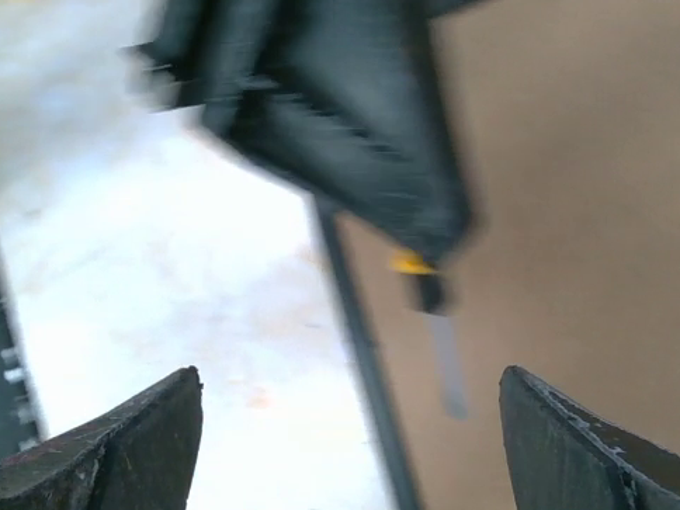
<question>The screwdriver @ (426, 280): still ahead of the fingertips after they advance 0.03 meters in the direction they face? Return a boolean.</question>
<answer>True</answer>
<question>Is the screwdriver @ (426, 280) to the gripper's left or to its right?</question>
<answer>Right</answer>
